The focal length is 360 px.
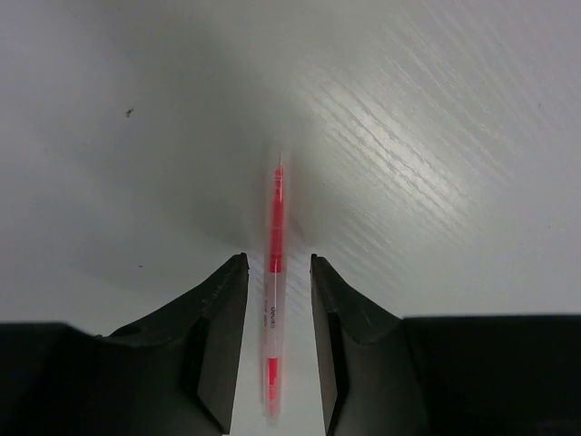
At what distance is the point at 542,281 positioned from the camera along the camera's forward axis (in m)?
0.171

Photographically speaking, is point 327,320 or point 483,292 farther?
point 483,292

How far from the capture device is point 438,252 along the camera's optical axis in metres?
0.162

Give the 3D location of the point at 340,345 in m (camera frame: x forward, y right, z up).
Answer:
(0.069, 0.009, -0.025)

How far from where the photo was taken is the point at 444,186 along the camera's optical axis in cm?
15.0

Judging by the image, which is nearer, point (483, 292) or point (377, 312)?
point (377, 312)

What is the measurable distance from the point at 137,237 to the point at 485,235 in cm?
15.4

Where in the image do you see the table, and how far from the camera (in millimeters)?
(436, 136), 142 millimeters

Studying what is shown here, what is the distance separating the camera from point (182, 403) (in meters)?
0.068

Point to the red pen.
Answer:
[275, 213]

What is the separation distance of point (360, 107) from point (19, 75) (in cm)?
12.6

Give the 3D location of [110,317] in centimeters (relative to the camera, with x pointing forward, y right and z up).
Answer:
(16.8, -8.7, -4.7)

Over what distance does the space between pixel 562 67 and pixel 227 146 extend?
5.19 inches

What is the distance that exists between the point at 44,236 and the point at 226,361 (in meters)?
0.102

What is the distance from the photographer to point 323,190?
149 mm

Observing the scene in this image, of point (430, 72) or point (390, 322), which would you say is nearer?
point (390, 322)

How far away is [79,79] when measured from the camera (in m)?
0.129

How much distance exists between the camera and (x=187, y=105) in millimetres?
134

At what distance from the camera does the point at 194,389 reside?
0.075 meters
